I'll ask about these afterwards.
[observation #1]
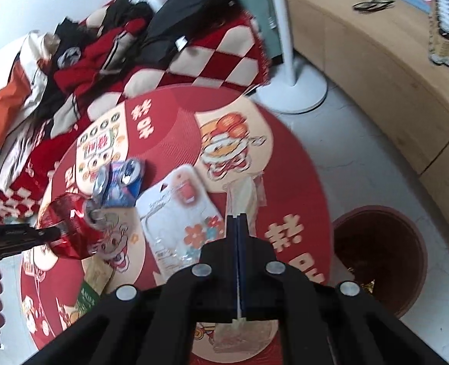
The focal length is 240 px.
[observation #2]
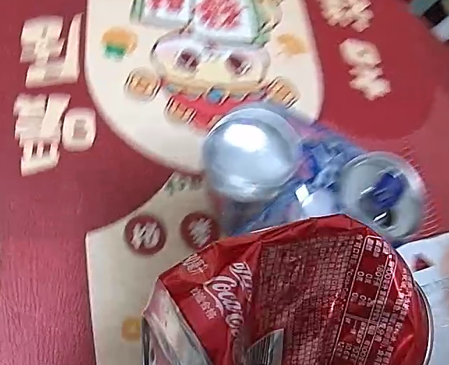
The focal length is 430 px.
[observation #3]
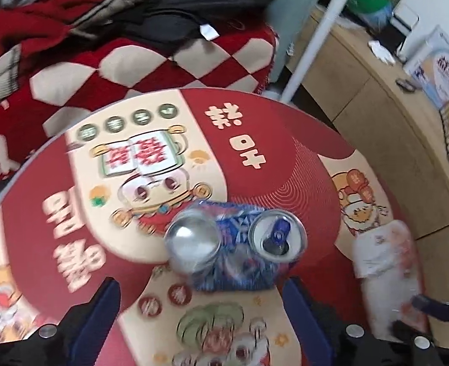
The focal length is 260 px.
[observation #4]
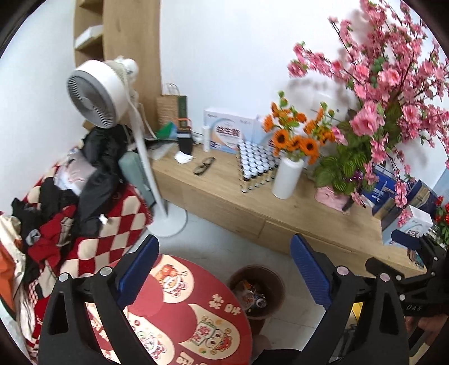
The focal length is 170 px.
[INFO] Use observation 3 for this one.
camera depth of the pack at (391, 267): 8.5 in
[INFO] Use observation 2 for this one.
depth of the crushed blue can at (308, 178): 9.2 in
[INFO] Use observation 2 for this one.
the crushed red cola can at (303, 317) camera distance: 4.9 in
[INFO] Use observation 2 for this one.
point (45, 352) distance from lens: 7.0 in
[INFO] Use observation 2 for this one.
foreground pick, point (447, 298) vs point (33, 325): point (33, 325)
